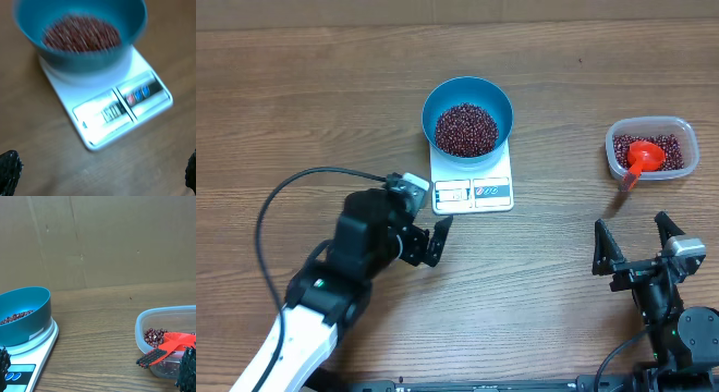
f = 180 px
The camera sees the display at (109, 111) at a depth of 251 mm.
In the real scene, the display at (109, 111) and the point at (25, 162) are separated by 130 mm, point to point.
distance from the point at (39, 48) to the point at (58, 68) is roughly 44 mm
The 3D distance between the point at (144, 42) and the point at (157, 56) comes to 41 mm.
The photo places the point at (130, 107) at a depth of 257 mm.
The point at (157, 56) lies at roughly 328 mm from the camera.
